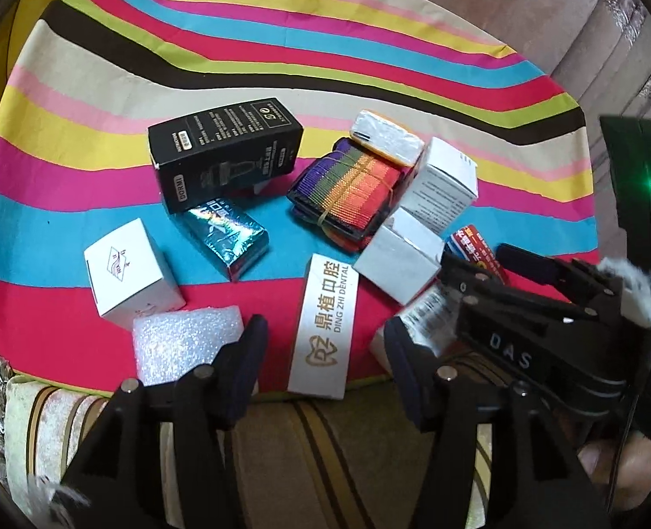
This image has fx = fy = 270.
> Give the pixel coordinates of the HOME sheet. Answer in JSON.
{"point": null}
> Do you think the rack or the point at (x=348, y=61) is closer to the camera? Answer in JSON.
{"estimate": null}
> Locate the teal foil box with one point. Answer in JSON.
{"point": [226, 236]}
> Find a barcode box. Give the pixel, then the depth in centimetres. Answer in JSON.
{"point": [423, 315], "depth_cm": 15}
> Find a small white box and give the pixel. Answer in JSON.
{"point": [127, 267]}
